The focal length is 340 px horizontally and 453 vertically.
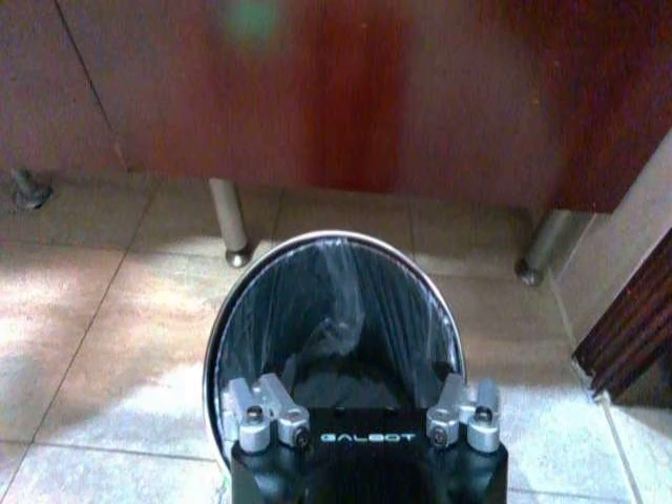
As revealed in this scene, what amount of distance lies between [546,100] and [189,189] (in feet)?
2.321

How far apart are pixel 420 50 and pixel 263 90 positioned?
20.4cm

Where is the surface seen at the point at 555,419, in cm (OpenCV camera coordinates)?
(35.8, 19.6, 55.8)

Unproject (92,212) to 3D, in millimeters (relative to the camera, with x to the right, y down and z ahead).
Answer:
(-548, -80, 761)

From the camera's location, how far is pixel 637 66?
39.4 centimetres

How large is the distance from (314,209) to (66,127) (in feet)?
1.471

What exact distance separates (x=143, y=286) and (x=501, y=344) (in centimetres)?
68.5

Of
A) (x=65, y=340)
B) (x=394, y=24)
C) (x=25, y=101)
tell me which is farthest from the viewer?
(x=65, y=340)

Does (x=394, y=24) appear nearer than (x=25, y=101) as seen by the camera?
Yes

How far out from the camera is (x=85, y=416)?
0.546 m

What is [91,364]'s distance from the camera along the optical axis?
588 mm

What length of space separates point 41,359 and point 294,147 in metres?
0.525

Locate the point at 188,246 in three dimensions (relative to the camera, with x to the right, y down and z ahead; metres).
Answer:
(-0.312, -0.022, 0.713)

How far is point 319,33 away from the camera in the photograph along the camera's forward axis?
15.96 inches

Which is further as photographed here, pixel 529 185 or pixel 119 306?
pixel 119 306

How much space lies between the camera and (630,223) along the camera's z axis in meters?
0.497

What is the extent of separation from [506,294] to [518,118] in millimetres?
320

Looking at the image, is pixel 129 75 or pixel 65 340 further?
pixel 65 340

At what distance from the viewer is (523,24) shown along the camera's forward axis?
382 mm

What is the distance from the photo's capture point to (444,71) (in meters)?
0.418

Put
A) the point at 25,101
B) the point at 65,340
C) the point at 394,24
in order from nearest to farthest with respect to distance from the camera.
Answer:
the point at 394,24 → the point at 25,101 → the point at 65,340

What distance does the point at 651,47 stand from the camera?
0.382 meters

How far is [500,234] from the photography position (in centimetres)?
75.5
